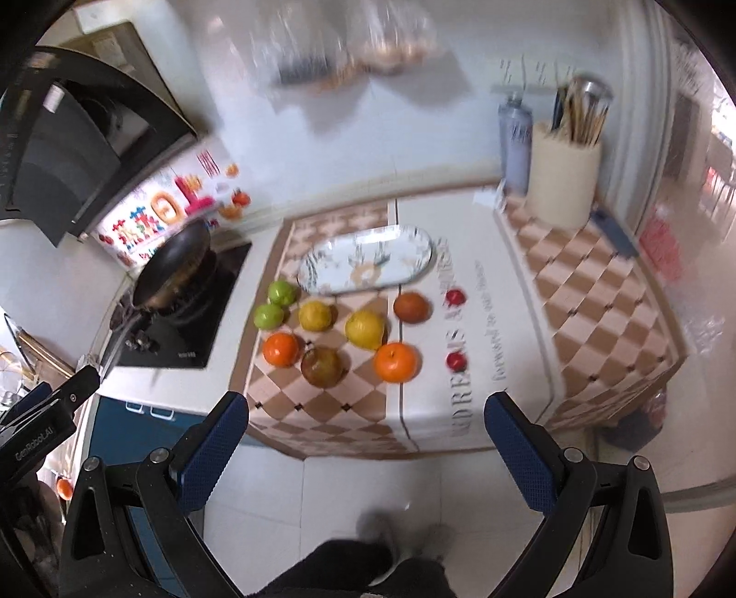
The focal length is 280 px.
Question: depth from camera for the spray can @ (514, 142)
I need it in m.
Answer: 0.474 metres

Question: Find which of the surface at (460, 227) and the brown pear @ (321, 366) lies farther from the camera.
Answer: the surface at (460, 227)

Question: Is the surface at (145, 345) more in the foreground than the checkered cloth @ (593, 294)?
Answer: no

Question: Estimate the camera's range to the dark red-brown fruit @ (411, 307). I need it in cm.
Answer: 43.7 centimetres

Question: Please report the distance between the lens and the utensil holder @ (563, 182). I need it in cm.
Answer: 39.6 centimetres

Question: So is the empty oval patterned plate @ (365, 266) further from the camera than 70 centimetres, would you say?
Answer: no

